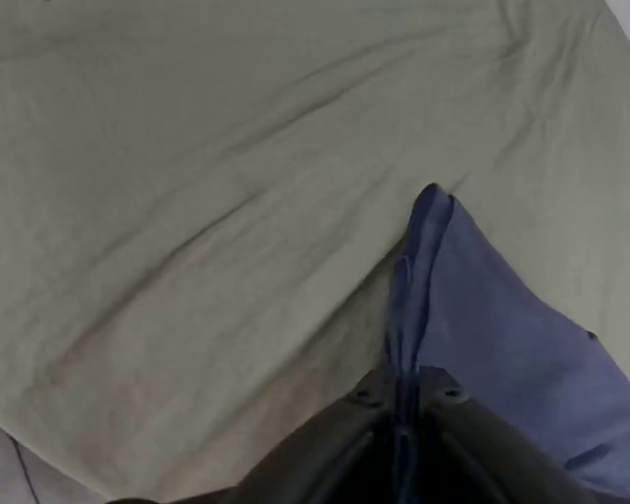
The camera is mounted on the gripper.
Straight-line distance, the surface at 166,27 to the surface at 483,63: nine inches.
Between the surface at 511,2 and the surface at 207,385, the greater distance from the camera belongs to the surface at 511,2.
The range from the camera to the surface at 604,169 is thirteen inches.
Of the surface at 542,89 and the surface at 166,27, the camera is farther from the surface at 542,89.
